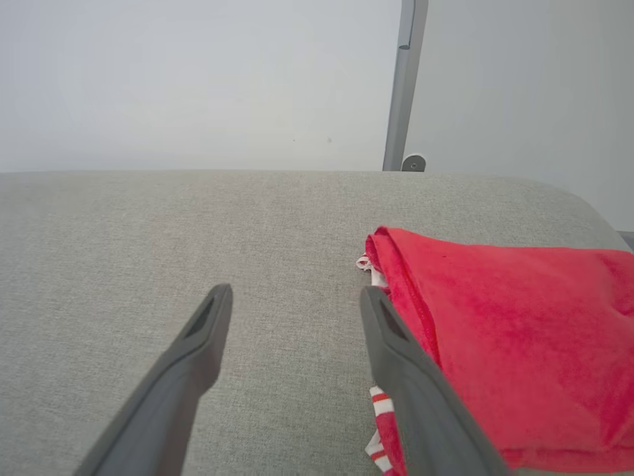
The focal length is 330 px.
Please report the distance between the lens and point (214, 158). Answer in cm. 65.8 centimetres
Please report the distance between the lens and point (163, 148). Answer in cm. 64.8 centimetres
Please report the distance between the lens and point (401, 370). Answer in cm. 7.9 centimetres
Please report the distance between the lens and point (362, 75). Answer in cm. 54.7 centimetres
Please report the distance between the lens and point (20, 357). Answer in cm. 22.9 centimetres
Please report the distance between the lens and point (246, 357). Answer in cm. 23.4 centimetres
